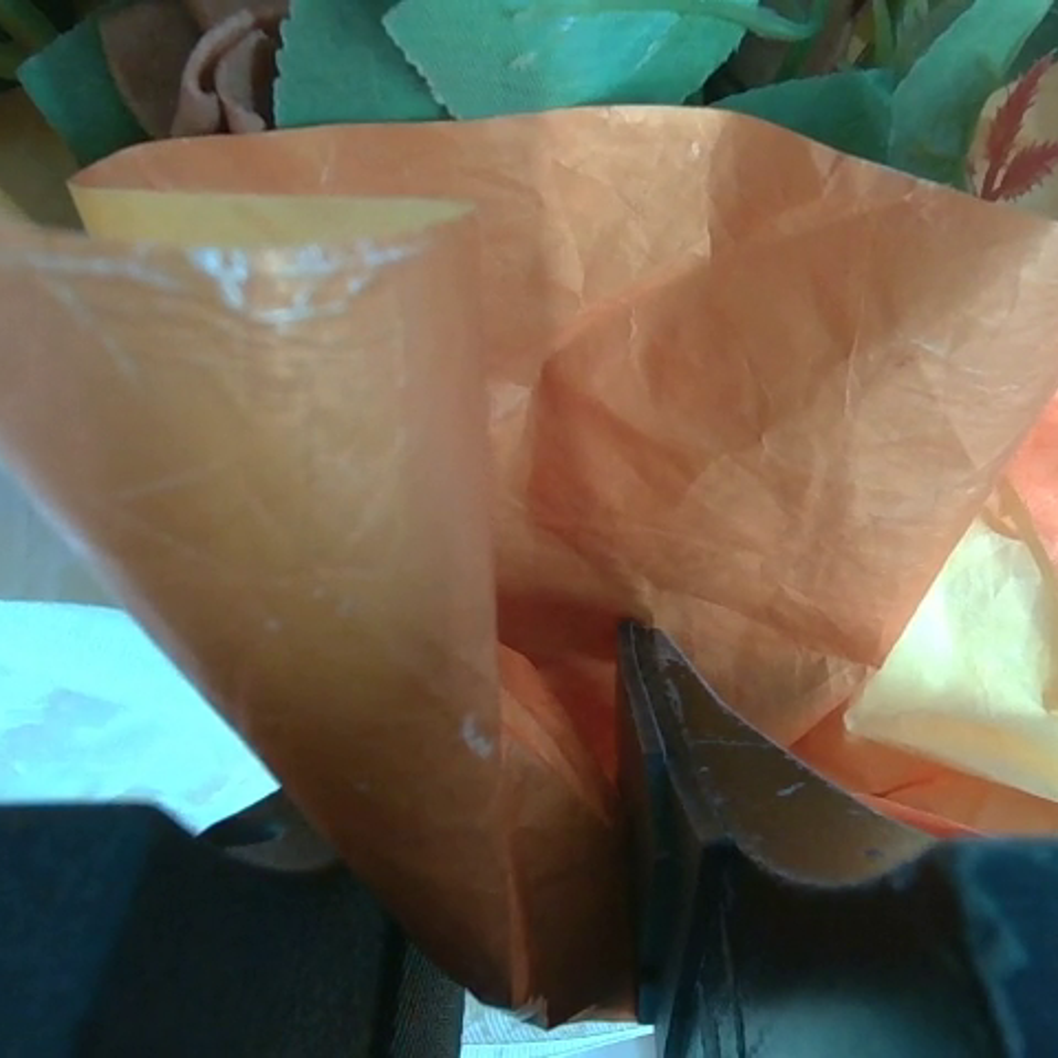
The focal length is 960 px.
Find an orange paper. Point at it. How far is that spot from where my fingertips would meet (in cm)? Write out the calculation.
Where the fingertips would meet: at (562, 653), depth ≈ 14.9 cm
Orange paper: at (543, 375), depth ≈ 11.3 cm
Ahead = object depth - fingertip depth = 11.3 - 14.9 = -3.6 cm
Right of the fingertips ≈ -0.2 cm
Down from the fingertips ≈ -3.7 cm
Straight-line distance = sqrt(ahead^2 + right^2 + down^2) = sqrt((-3.6)^2 + (-0.2)^2 + (-3.7)^2) = 5.2 cm
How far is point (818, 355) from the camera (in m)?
0.105
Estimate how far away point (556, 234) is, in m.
0.101
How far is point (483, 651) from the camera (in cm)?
6.9
